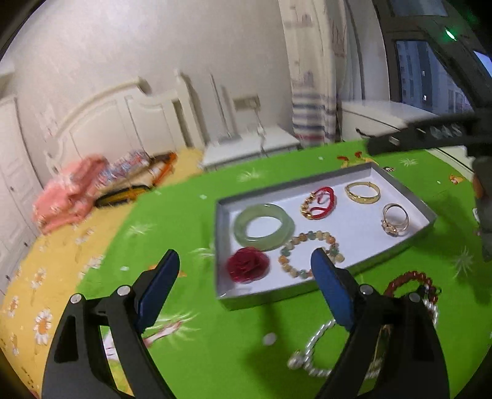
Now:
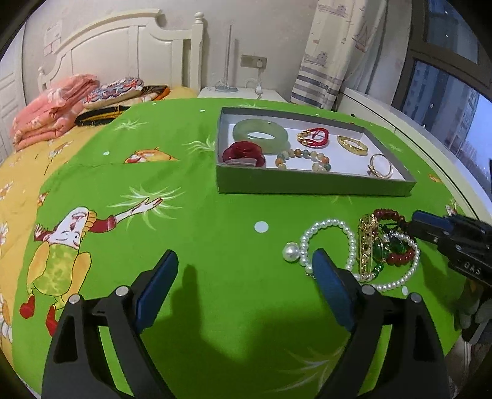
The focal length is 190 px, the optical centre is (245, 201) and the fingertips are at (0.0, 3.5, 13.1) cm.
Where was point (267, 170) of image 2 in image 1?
[267, 291]
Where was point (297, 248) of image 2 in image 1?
[301, 356]
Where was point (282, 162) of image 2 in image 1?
[285, 260]
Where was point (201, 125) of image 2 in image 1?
[204, 221]
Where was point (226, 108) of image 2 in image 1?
[221, 199]
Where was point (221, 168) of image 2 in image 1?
[221, 299]
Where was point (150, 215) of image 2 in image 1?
[175, 337]
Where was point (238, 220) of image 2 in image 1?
[248, 337]
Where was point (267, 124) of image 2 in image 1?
[265, 208]
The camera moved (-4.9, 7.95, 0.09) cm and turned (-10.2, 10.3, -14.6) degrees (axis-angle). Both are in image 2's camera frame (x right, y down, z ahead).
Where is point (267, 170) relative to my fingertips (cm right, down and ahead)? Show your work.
Same point in image 1: (267, 291)
Lens distortion: too large to triangulate
Depth by eye ≈ 16.7 cm
Right of the camera = (x - centre x) * depth / focal length = (267 - 245) * 16.7 / 190 = 1.9 cm
Down from the camera = (y - centre y) * depth / focal length = (170 - 201) * 16.7 / 190 = -2.7 cm
Offset = (right, down, depth) - fingertips = (1.9, -2.7, 16.7) - (0.0, 3.5, 13.1) = (1.9, -6.2, 3.6) cm
Between the fingers? no
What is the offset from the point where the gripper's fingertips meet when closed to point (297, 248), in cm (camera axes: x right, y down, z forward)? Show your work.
Same point in image 1: (301, 356)
Lens distortion: significant, but it mostly cancels in the depth
Corrected for the turn = (301, 356) rotated by (10.2, -10.3, 14.6) degrees = (230, 308)
Shift in x = 230 - 297 = -67 px
Pixels from centre = 230 - 245 = -15 px
Depth = (focal length * move right - pixels from centre * move ahead) / shift = (190 * (-4.9) - (-15) * 0.09) / (-67) = (-931 - (-1.35)) / (-67) = -929.65 / (-67) = 13.9 cm
Right of the camera ≈ 4.0 cm
Down from the camera ≈ 3.6 cm
Offset = (right, down, depth) - fingertips = (4.0, 3.6, 13.9) - (0.0, 3.5, 13.1) = (4.0, 0.1, 0.8) cm
Between the fingers? maybe
